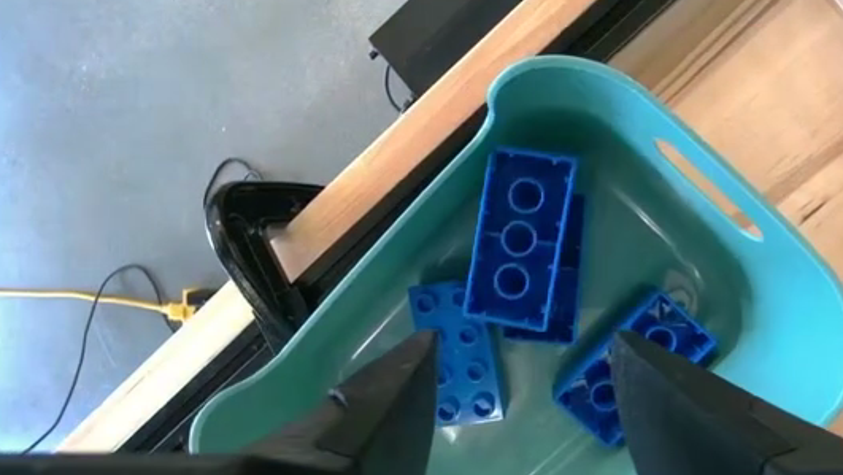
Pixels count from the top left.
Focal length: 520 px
Let's figure out how wide the blue block at (527,180) is. Tell me briefly. 3.1 cm
Tell me the actual length of the blue block at (527,180). Tell me briefly. Roughly 6.5 cm at its longest.
Work out how far the blue brick at (659,320) is from the blue block at (527,180). Tell me briefly. About 8.5 cm apart.
